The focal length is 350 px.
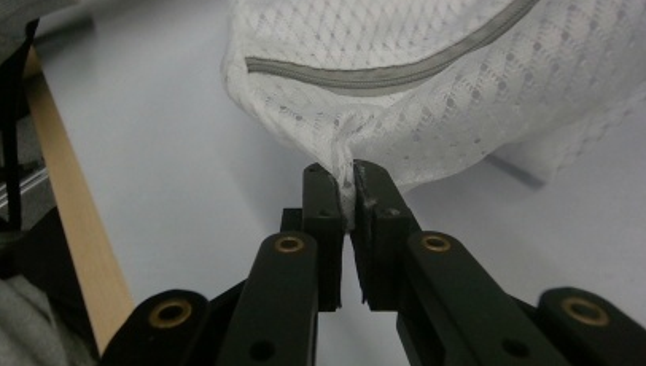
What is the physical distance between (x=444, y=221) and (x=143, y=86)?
22.5 centimetres

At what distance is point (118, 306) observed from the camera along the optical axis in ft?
0.578

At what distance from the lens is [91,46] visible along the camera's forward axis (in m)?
0.289

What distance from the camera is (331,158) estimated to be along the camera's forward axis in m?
0.116

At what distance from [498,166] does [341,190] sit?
10.5 centimetres

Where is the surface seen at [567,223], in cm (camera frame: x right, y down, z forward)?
(10.5, 1.7, 14.8)

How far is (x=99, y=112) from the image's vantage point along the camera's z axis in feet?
0.811

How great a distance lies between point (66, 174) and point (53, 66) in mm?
123

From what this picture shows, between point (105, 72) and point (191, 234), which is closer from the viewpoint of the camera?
point (191, 234)

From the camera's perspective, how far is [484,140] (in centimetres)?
13.7

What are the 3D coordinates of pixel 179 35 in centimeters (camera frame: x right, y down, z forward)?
(-11.2, -11.5, 26.7)

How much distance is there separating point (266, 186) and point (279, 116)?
0.057 metres

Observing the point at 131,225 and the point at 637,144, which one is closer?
the point at 637,144

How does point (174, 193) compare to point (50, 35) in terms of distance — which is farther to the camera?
point (50, 35)

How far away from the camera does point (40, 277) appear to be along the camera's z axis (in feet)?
0.714

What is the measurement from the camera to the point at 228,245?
17.8cm

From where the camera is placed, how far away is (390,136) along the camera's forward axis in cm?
13.3

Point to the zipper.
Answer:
[384, 78]
